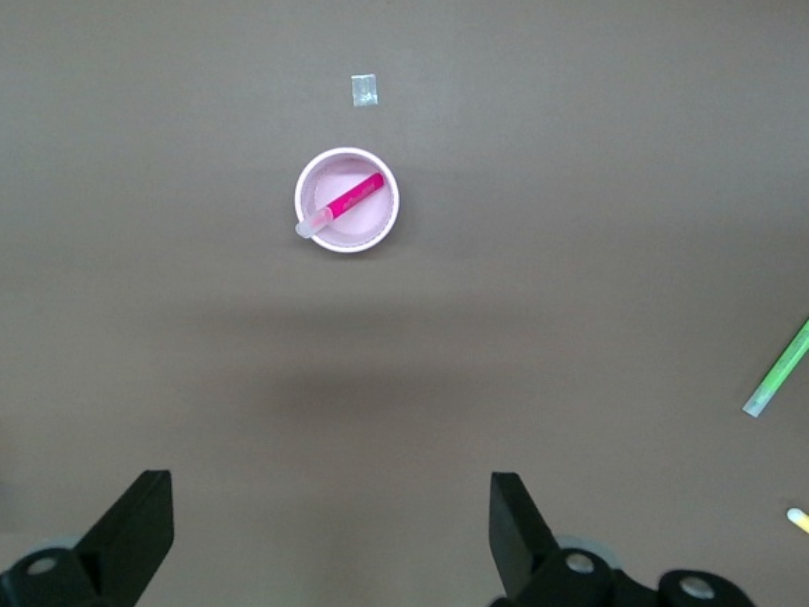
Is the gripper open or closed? The gripper is open, with its two black fingers held wide apart.
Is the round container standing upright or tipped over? It is standing upright, with its open top facing the camera.
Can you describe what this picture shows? A robot gripper's two black fingers are over a plain grey-brown surface with a small round white and pale pink container that has a pink marker-like stick in it, a small shiny square, and parts of a green stick and a yellow item with a white tip at the right edge.
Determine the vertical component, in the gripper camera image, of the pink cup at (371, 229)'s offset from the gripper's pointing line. 80 millimetres up
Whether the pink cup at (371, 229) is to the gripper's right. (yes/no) yes
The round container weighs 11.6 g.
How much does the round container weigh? 11.6 g
